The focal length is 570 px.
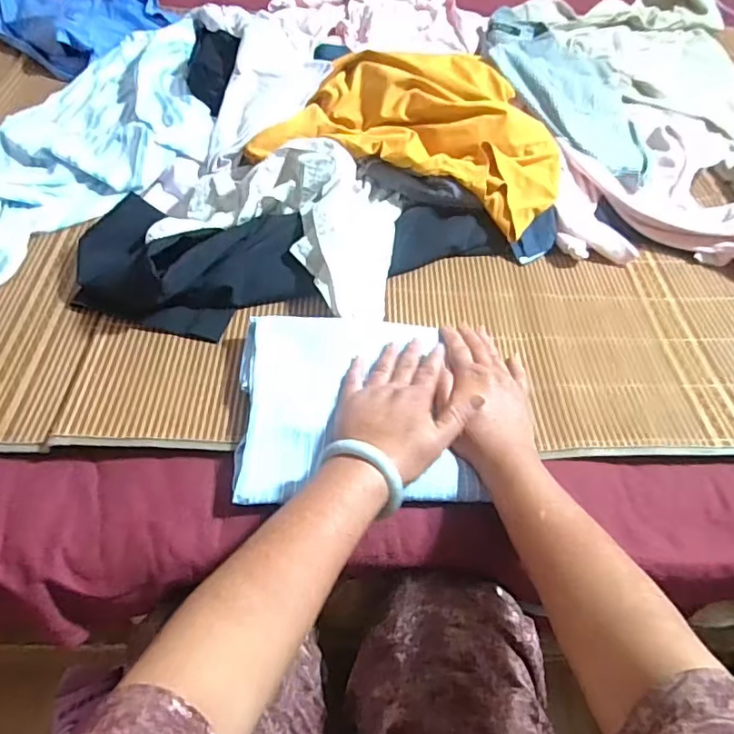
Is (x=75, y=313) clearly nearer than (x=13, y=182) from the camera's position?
Yes

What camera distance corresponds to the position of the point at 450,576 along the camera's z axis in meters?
0.508

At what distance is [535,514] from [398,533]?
124mm

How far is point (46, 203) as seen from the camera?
0.695 metres

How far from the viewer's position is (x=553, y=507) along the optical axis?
42.3 cm

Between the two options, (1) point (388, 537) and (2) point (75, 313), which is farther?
(2) point (75, 313)

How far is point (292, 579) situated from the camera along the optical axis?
36.9 cm

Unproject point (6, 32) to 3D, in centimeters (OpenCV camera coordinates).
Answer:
(-63.2, -58.7, 98.6)

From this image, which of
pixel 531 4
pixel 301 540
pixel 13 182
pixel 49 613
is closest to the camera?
pixel 301 540

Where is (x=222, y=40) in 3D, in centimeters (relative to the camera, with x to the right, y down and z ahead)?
(-22.2, -50.0, 86.6)

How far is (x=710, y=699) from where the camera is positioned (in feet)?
0.932

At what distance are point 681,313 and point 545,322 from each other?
16.8cm

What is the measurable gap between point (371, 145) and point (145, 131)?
0.975ft

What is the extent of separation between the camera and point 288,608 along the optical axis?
36.1cm

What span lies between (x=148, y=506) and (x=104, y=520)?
0.120 feet

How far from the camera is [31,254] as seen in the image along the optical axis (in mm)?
654

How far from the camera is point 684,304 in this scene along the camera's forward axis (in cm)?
69.4

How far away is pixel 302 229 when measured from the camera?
25.84 inches

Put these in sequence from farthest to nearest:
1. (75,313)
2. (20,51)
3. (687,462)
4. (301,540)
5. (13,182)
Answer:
(20,51), (13,182), (75,313), (687,462), (301,540)

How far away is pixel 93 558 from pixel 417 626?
27.7cm

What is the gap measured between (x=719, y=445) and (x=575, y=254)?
0.286 metres

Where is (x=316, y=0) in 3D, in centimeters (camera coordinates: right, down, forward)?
(-10.2, -73.8, 114.3)
